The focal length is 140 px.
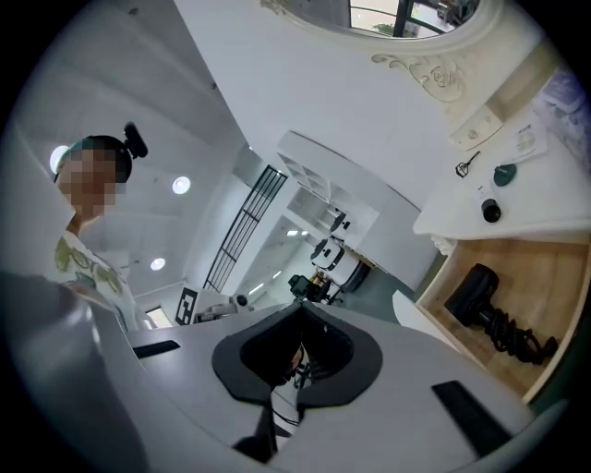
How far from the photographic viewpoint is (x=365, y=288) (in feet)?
7.005

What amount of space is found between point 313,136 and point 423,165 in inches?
36.41

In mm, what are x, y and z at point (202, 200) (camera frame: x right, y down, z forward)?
(-3006, -1043, 3743)

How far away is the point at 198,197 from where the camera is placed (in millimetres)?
3569

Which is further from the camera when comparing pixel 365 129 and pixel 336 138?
pixel 336 138

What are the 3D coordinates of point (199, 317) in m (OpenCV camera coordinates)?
(-0.116, 0.095, 0.126)

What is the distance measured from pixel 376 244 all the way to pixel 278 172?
3.468 meters

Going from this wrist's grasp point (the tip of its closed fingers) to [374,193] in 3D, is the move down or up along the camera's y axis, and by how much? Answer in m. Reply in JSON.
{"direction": "up", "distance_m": 0.400}

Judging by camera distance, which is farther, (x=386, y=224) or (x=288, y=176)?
(x=288, y=176)

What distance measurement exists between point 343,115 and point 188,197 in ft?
14.435

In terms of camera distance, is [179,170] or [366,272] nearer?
[366,272]

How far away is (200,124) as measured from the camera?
2612 millimetres

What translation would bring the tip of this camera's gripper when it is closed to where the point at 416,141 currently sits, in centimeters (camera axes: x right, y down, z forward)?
(56.9, -50.0, 37.1)

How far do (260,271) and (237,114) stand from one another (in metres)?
4.180

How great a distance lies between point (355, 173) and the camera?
1.103 m

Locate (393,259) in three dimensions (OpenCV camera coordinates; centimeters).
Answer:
(79.9, 20.9, 105.1)

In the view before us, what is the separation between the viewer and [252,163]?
154.20 inches

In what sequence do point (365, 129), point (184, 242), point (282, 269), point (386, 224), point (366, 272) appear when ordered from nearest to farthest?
point (365, 129) → point (386, 224) → point (366, 272) → point (184, 242) → point (282, 269)

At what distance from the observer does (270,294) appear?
521.9 centimetres

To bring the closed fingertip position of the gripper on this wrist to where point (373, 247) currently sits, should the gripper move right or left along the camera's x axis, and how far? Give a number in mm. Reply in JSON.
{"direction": "right", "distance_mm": 625}

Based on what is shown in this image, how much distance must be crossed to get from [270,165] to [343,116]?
3540 mm

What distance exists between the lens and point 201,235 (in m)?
4.055

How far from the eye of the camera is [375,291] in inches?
71.88

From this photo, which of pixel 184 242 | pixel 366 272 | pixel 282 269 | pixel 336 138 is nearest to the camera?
pixel 336 138

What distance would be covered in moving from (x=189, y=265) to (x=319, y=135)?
546.8 centimetres

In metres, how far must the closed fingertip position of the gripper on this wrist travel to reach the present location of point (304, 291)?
3.021

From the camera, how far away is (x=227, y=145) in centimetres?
351.0
